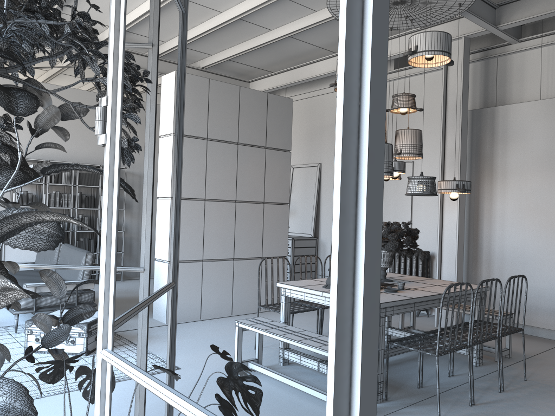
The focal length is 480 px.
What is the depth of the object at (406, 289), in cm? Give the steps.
Edges: (398, 289), (415, 289)
Physical size ~ 15.8 cm
Size in the image = 415 - 398 = 17 px
Depth = focal length * physical size / size in the image = 480 * 15.8 / 17 = 446.1 cm
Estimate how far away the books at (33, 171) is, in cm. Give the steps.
Edges: (33, 164), (35, 180)
Physical size ~ 29.1 cm
Size in the image = sqrt((35 - 33)**2 + (180 - 164)**2) = 16 px
Depth = focal length * physical size / size in the image = 480 * 29.1 / 16 = 873.0 cm
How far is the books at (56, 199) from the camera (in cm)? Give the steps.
Edges: (56, 191), (56, 207)
Physical size ~ 29.5 cm
Size in the image = 207 - 191 = 16 px
Depth = focal length * physical size / size in the image = 480 * 29.5 / 16 = 885.0 cm
